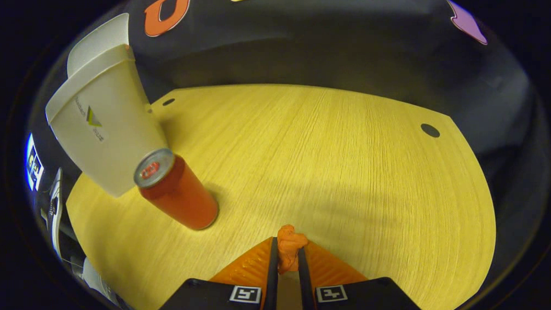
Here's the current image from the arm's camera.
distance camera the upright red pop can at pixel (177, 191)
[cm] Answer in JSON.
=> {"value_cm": 14.4}
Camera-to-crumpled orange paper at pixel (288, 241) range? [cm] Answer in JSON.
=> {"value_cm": 12.3}
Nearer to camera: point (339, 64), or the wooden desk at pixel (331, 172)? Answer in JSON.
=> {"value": "wooden desk at pixel (331, 172)"}
